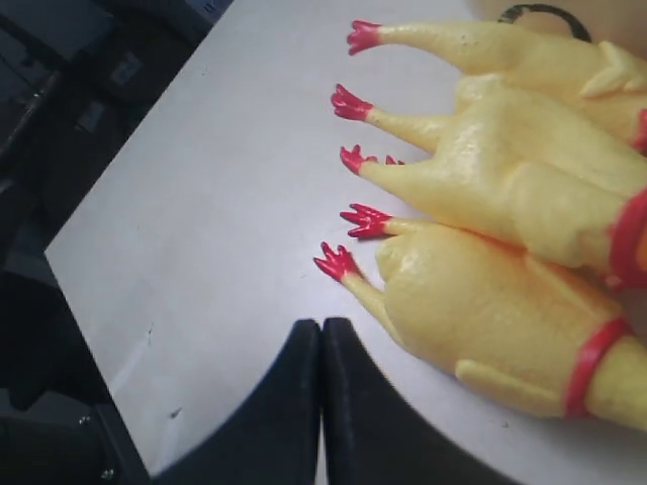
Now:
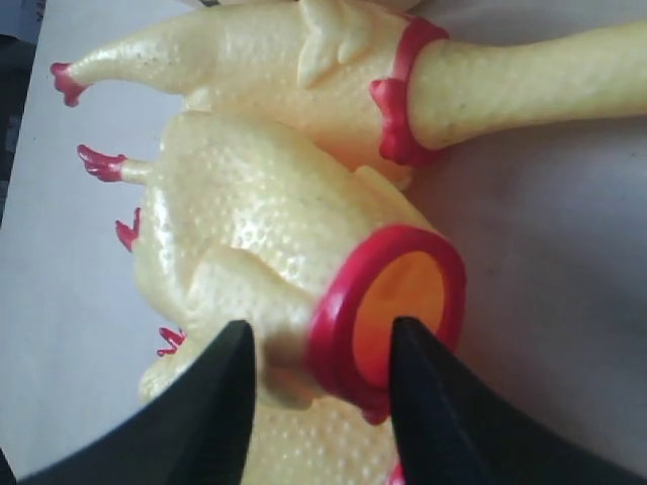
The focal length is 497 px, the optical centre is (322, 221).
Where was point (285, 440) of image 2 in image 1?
[510, 303]
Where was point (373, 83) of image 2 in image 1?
[643, 111]
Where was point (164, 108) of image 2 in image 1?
[369, 88]
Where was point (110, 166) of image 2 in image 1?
[358, 106]
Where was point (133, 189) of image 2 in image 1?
[313, 138]
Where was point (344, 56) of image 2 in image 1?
[630, 87]
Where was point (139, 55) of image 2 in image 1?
[463, 36]
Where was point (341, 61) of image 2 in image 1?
[625, 89]
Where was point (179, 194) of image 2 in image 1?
[501, 124]
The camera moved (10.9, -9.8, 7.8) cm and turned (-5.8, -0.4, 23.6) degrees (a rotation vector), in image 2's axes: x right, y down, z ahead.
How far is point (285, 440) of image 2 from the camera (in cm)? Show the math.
Match in image 1: (510, 303)
Lens distortion: small
Corrected for the turn = (510, 303) rotated by (5.8, 0.4, -23.6) degrees = (520, 171)
Parallax in y = 171 - 440 = -269 px
Pixels from centre = 171 - 221 = -50 px
Depth = (focal length · move down - pixels from centre · move ahead) / parallax = (497 · (-9.8) - (-50) · 7.8) / (-269) = (-4870.6 - (-390)) / (-269) = -4480.6 / (-269) = 16.7 cm
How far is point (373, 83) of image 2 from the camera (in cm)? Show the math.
Match in image 1: (643, 111)
Lens distortion: small
Corrected for the turn = (643, 111) rotated by (5.8, 0.4, -23.6) degrees = (577, -70)
Parallax in x = 577 - 373 = 204 px
Pixels from centre = 577 - 322 = 255 px
Depth = (focal length · move right - pixels from centre · move ahead) / parallax = (497 · 10.9 - 255 · 7.8) / 204 = (5417.3 - 1989) / 204 = 3428.3 / 204 = 16.8 cm
